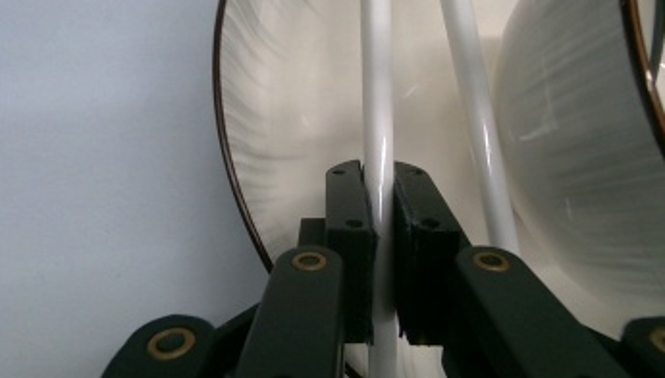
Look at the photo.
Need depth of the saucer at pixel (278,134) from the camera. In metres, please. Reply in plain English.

The saucer at pixel (278,134) lies at roughly 0.109 metres from the camera.

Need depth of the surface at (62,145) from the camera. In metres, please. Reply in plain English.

The surface at (62,145) lies at roughly 0.104 metres from the camera.

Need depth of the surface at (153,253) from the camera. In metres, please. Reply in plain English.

The surface at (153,253) lies at roughly 0.105 metres from the camera.

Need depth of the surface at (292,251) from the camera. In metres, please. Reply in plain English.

The surface at (292,251) lies at roughly 0.074 metres from the camera.

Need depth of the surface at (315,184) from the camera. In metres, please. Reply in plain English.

The surface at (315,184) lies at roughly 0.107 metres from the camera.

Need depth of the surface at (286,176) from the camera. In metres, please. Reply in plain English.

The surface at (286,176) lies at roughly 0.108 metres from the camera.

